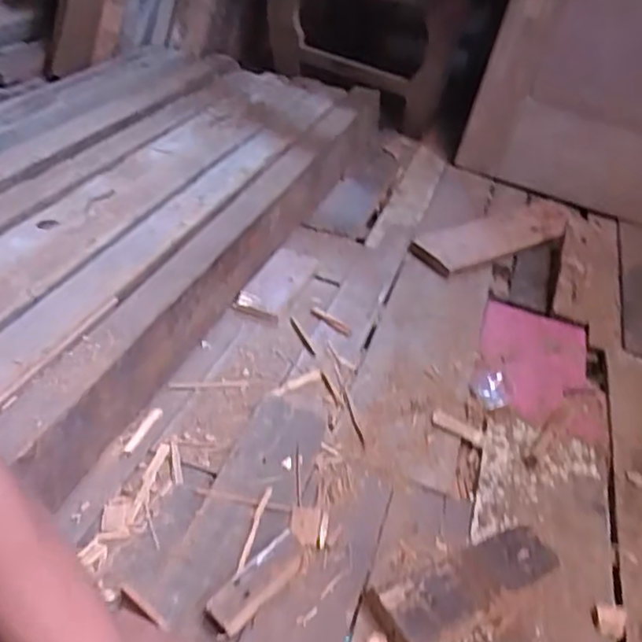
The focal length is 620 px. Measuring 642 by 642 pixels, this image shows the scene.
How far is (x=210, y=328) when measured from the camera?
0.996m

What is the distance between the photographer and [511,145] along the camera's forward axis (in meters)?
1.536

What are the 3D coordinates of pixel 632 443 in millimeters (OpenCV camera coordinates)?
(461, 181, 921)

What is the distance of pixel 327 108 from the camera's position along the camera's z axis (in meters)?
1.490

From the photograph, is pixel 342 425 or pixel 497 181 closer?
pixel 342 425

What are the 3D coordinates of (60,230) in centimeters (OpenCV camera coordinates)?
(-41.1, -14.3, 97.9)

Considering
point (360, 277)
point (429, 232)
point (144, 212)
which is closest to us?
point (144, 212)

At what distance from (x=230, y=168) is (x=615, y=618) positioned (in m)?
0.929

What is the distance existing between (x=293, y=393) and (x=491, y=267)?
1.800ft

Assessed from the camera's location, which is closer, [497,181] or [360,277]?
[360,277]

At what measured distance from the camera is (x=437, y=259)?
125.0 centimetres

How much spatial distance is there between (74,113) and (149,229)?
543 millimetres

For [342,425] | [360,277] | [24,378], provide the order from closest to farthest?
[24,378]
[342,425]
[360,277]

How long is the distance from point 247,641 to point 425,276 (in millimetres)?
770

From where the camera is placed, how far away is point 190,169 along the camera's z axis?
1.164m

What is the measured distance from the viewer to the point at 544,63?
143.2 centimetres

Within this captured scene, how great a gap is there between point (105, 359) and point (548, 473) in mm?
609

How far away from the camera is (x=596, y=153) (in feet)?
4.827

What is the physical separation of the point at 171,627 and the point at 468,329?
67.7 centimetres

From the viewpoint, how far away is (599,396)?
0.991 meters

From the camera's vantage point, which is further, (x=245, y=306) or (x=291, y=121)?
(x=291, y=121)

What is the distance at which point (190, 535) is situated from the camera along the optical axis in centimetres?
72.2

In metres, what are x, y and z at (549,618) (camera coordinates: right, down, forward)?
(0.252, 0.328, 0.685)
